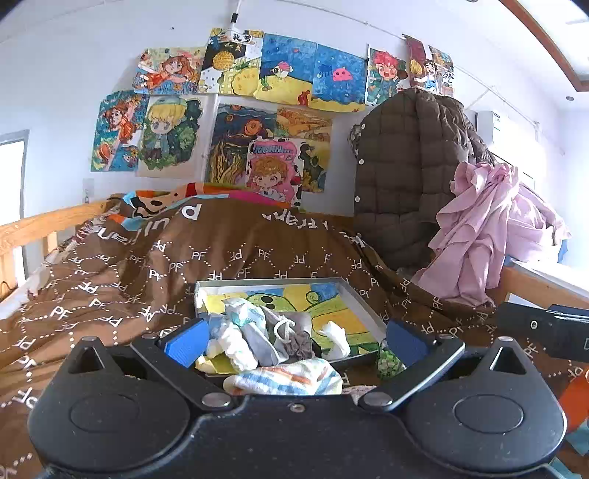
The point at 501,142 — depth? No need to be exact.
The depth is 1217 millimeters.
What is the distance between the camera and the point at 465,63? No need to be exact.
I'd say 1223 millimeters.
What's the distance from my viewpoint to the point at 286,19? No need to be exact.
I'd say 957 millimeters.
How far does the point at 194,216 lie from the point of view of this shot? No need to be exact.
704 millimeters from the camera.
